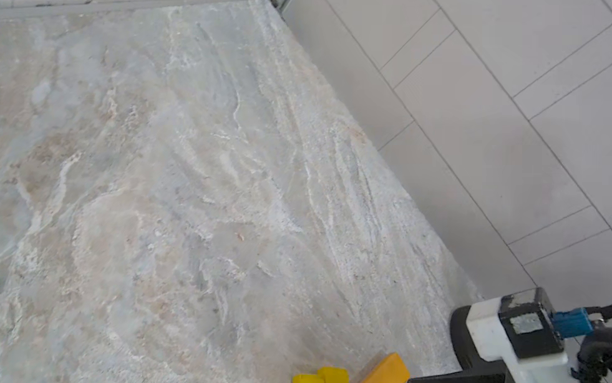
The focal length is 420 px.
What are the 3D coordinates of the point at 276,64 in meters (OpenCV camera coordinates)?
(-0.049, -0.173, 0.624)

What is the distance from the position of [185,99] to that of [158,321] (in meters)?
0.245

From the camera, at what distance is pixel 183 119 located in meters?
0.457

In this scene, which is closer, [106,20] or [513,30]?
[106,20]

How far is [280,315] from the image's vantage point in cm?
41.7

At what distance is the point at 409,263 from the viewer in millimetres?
598

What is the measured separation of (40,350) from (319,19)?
0.654 metres

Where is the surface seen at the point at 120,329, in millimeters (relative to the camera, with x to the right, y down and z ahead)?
(-148, 103, 309)

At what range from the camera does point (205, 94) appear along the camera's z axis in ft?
1.639

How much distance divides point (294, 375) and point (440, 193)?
0.454 m

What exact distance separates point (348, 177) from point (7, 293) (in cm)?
43.8

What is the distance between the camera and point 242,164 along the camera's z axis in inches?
19.05

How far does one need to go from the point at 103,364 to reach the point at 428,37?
2.012 ft

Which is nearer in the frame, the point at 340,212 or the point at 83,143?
the point at 83,143

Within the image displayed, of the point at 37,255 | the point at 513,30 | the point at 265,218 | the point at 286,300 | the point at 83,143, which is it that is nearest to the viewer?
the point at 37,255

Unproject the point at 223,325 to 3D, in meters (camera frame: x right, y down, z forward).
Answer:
(-0.077, 0.116, 0.370)

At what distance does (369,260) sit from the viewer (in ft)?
1.795

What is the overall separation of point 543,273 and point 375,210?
302 mm

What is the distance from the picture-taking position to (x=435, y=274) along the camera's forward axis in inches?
24.63

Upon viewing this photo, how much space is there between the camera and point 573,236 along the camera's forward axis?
0.664 metres

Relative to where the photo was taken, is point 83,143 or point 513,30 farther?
point 513,30

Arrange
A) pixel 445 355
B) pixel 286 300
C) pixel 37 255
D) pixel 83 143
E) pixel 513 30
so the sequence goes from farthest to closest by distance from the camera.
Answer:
pixel 513 30 > pixel 445 355 > pixel 286 300 > pixel 83 143 > pixel 37 255

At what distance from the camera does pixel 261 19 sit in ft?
2.163
